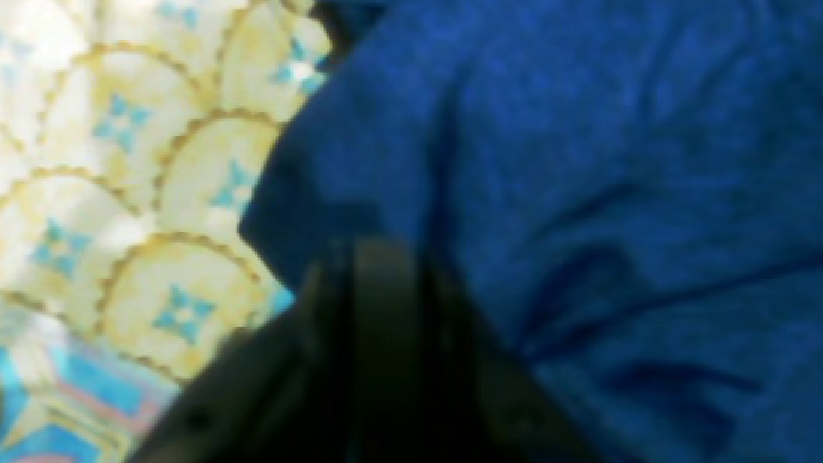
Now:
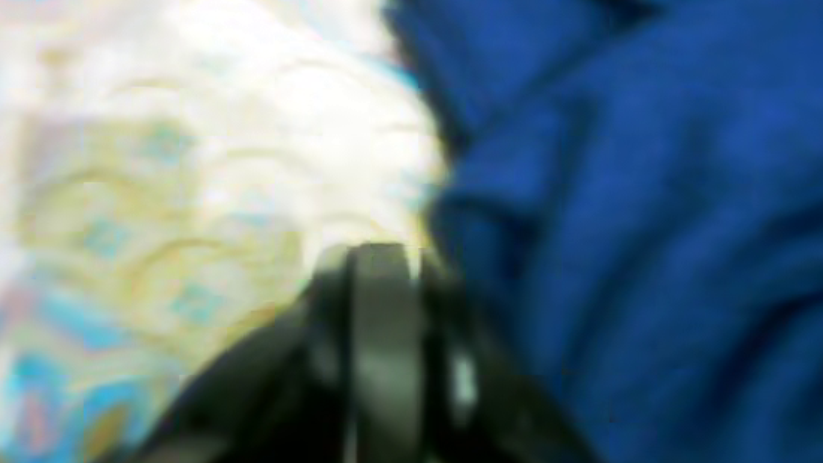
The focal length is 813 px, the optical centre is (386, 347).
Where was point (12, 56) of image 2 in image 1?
out of view
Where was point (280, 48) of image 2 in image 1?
out of view
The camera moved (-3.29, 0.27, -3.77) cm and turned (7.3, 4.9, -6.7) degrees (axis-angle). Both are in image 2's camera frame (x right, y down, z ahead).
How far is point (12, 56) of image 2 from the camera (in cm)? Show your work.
Match in image 1: out of view, so can't triangulate
Depth ≈ 19.6 cm
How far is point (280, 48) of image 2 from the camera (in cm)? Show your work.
Match in image 1: out of view, so can't triangulate
Depth ≈ 20.6 cm
